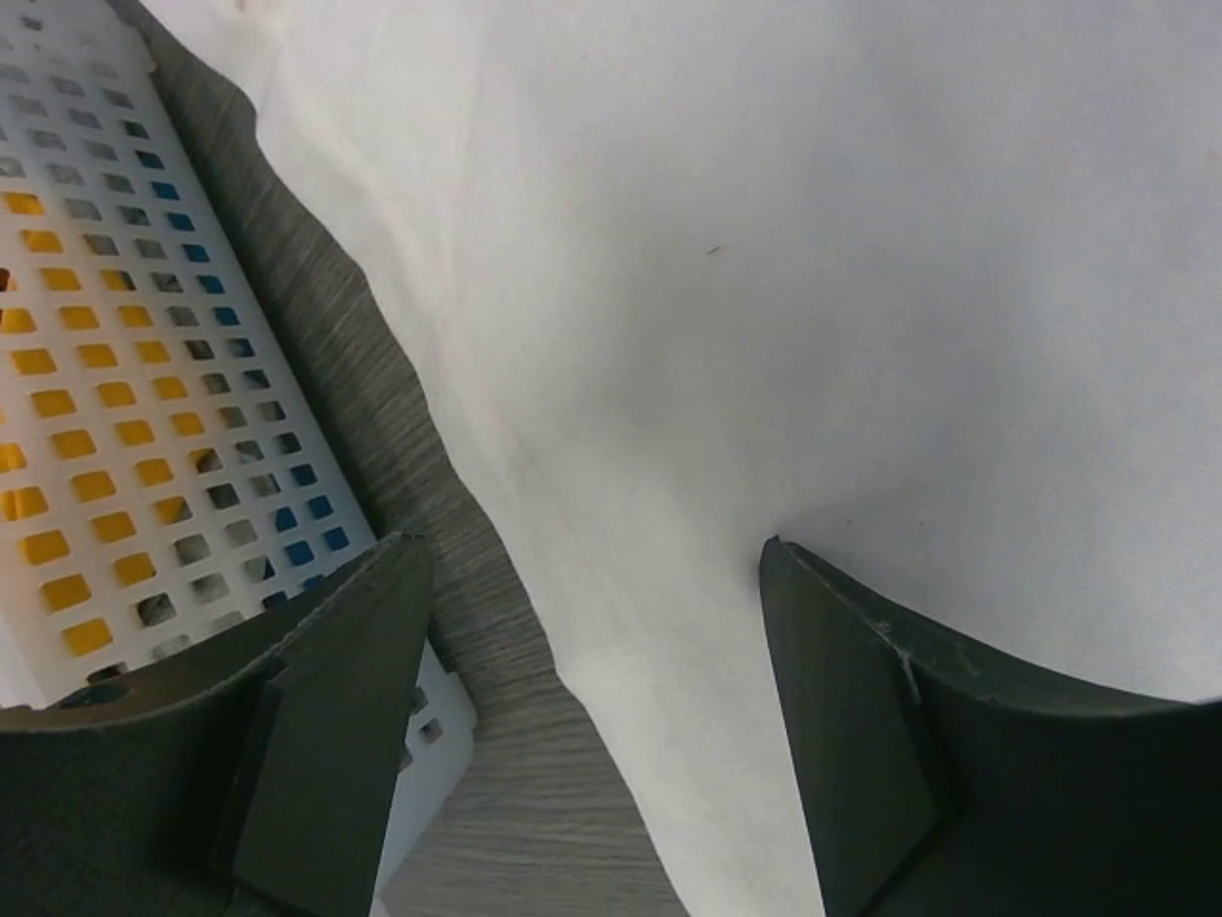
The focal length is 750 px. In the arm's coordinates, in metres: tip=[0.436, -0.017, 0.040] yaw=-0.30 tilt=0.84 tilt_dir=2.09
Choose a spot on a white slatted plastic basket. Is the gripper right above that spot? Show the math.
White slatted plastic basket: at (176, 497)
Where the gripper would land: (659, 519)
Gap right in the picture ≈ -0.102 m
Gap up in the picture ≈ -0.003 m
Picture right, in the arm's axes = (cos(yaw), sin(yaw)) = (cos(-0.30), sin(-0.30)) = (0.955, -0.296)
Picture up, in the arm's axes = (-sin(yaw), cos(yaw)) = (0.296, 0.955)
Move = gap right × picture right + gap up × picture up = -0.102 × (0.955, -0.296) + (-0.003) × (0.296, 0.955) = (-0.098, 0.027) m
Target = tip + move = (0.436, -0.017) + (-0.098, 0.027) = (0.338, 0.010) m
Length of the move = √((-0.098)² + 0.027²) = 0.102 m
Lined up (within 0.02 m)? 0.102 ≥ 0.02, so no
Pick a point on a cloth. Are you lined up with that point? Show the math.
Cloth: at (850, 277)
Where the gripper would land: (659, 519)
Gap right in the picture ≈ 0.037 m
Gap up in the picture ≈ 0.054 m
Picture right, in the arm's axes = (cos(yaw), sin(yaw)) = (cos(-0.30), sin(-0.30)) = (0.955, -0.296)
Picture up, in the arm's axes = (-sin(yaw), cos(yaw)) = (0.296, 0.955)
Move = gap right × picture right + gap up × picture up = 0.037 × (0.955, -0.296) + 0.054 × (0.296, 0.955) = (0.051, 0.041) m
Target = tip + move = (0.436, -0.017) + (0.051, 0.041) = (0.487, 0.024) m
Length of the move = √(0.051² + 0.041²) = 0.065 m
Lined up (within 0.02 m)? 0.065 ≥ 0.02, so no
